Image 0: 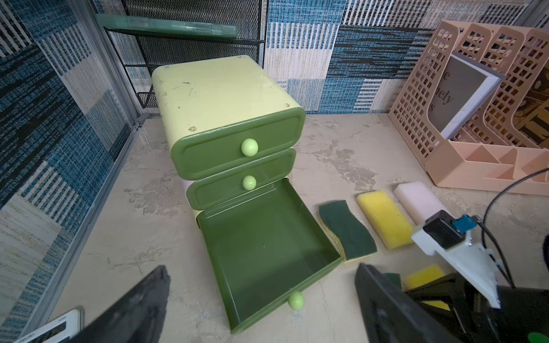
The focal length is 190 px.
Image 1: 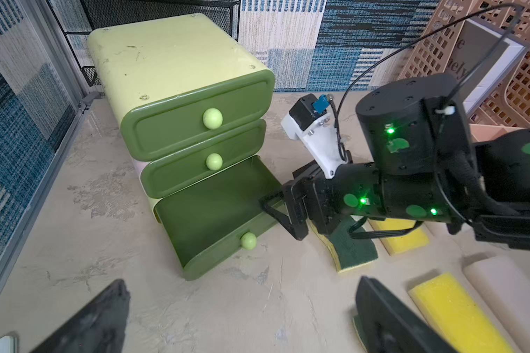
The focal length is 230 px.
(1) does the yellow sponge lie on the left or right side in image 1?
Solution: right
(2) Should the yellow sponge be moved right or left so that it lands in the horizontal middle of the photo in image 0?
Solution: left
